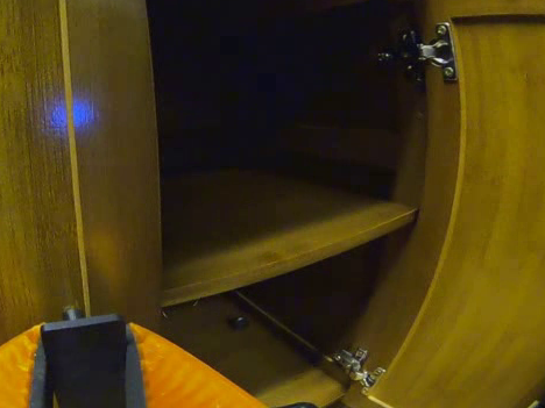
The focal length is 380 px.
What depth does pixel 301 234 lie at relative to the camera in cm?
27.6

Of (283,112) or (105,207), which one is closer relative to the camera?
(105,207)

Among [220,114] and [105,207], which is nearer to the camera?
[105,207]

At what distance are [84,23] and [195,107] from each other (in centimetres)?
37.4

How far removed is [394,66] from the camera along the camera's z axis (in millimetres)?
316

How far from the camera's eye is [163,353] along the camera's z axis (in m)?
0.114

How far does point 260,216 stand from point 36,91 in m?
0.223

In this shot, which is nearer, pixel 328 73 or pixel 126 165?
pixel 126 165

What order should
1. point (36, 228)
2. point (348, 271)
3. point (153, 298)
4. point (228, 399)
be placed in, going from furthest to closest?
1. point (348, 271)
2. point (153, 298)
3. point (36, 228)
4. point (228, 399)

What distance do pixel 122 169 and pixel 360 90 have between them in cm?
29.0

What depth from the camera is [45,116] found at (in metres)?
0.110

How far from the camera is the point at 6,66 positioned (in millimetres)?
95

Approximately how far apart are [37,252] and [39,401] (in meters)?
0.074

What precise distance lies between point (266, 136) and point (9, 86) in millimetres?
401

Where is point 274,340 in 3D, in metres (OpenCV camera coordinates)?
(0.022, 0.227, 0.536)

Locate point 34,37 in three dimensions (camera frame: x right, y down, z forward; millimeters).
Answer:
(-78, -68, 99)

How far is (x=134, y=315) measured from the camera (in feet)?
0.512

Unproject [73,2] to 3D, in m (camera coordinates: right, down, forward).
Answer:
(-0.064, -0.083, 0.101)

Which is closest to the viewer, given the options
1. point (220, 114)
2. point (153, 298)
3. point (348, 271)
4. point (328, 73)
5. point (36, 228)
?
point (36, 228)

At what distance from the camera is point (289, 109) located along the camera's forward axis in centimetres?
44.5

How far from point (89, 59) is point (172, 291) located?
13.5 centimetres

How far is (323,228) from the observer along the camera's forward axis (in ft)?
0.946

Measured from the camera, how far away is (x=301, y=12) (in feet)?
1.149
